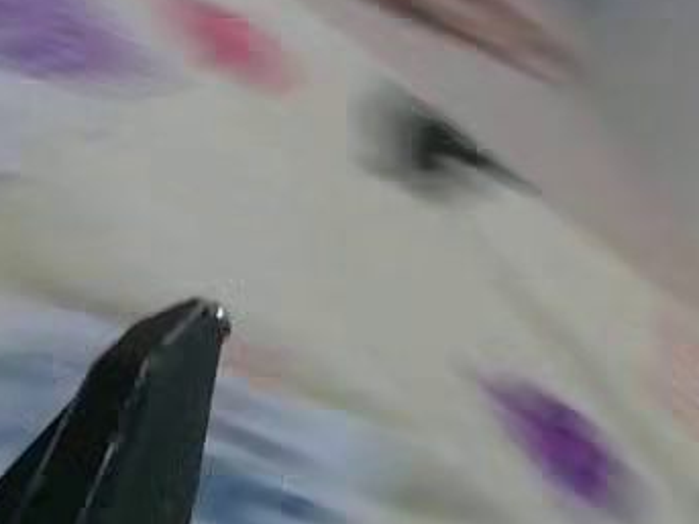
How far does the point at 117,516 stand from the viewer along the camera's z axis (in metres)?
0.078

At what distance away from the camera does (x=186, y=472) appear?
0.099 metres

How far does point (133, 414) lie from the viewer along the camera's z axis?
8.4 cm

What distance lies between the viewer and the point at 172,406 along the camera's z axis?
9.4 cm

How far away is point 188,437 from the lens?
10.1 centimetres

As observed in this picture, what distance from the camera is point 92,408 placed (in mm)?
84

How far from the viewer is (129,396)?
85 mm
